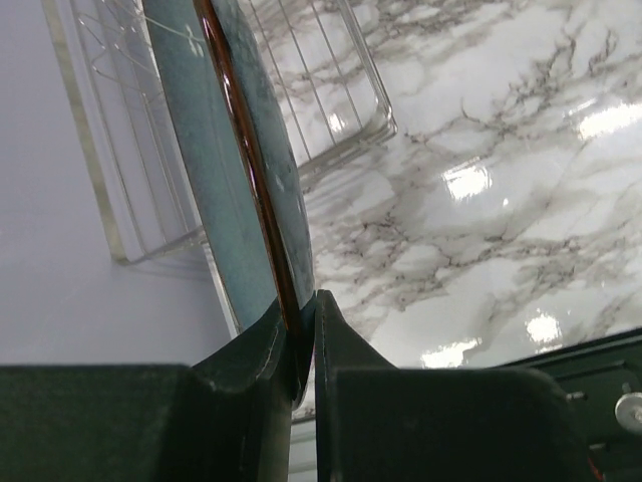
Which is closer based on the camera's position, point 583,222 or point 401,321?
point 583,222

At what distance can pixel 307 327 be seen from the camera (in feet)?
0.343

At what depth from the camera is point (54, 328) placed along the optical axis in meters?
0.325

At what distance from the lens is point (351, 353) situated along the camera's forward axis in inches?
3.30

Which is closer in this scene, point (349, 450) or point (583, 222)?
point (349, 450)

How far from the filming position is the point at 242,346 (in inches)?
3.48

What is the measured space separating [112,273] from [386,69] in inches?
13.18

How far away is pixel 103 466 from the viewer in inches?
1.15

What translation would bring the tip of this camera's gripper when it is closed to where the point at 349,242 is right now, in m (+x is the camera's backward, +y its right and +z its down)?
(-0.241, 0.032, -0.022)

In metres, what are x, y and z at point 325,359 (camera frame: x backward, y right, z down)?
(-0.081, 0.000, 0.023)

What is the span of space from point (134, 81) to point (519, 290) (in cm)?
49.5

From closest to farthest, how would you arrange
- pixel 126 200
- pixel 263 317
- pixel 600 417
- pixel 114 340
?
pixel 263 317 < pixel 600 417 < pixel 114 340 < pixel 126 200

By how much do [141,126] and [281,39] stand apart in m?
0.202

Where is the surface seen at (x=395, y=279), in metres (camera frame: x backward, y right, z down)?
(-0.373, 0.068, 0.032)

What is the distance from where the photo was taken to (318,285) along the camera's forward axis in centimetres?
40.5

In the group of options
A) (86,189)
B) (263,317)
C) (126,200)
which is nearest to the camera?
(263,317)

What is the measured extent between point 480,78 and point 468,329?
22.0 centimetres

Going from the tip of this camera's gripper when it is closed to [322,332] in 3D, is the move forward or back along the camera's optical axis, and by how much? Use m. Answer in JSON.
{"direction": "back", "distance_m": 0.052}

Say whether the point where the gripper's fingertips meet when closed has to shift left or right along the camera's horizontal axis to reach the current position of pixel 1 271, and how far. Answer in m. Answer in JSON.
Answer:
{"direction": "left", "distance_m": 0.247}

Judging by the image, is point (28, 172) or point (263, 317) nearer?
point (263, 317)

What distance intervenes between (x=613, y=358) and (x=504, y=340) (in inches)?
3.11

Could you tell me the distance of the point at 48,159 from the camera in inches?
14.76

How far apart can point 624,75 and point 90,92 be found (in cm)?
51.9

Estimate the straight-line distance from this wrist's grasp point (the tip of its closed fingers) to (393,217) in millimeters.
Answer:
239

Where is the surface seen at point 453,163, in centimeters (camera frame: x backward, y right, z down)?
(-34.9, 11.6, -7.4)

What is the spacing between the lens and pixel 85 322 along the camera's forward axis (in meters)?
0.349

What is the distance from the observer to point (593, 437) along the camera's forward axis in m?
0.305
